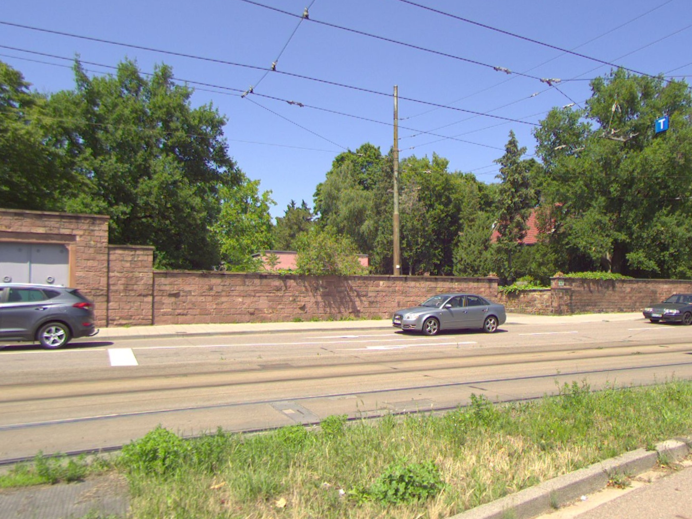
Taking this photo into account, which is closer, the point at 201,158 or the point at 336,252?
the point at 336,252

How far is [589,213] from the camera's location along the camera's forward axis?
39406 millimetres

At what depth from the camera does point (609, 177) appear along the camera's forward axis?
4336 cm

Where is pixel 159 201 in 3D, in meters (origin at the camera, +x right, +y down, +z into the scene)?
(-12.03, -3.57, 33.98)

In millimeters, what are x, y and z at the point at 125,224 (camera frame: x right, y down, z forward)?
(-14077, -2127, 33636)

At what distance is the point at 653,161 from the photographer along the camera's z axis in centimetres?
3990

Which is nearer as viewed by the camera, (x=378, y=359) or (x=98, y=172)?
(x=378, y=359)

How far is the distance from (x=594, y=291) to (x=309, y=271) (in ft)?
58.3

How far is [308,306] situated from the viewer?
2181 cm

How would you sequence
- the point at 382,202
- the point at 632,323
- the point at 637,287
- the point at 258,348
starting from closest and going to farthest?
the point at 258,348 → the point at 632,323 → the point at 637,287 → the point at 382,202

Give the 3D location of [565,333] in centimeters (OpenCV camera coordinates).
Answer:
(761, 248, 1744)

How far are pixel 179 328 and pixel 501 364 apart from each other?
11620 mm

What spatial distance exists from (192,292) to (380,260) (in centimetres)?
2797

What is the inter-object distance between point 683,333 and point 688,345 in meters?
4.36

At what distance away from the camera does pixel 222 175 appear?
126 feet

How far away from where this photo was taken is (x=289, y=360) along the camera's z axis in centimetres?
1101

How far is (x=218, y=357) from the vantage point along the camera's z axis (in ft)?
39.0

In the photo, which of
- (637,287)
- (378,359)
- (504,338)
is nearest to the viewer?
(378,359)

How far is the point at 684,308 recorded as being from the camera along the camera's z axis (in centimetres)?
2335

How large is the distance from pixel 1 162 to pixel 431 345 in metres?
19.9

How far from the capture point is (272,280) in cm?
2127

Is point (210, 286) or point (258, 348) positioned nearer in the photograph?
point (258, 348)

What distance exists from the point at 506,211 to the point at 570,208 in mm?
14501
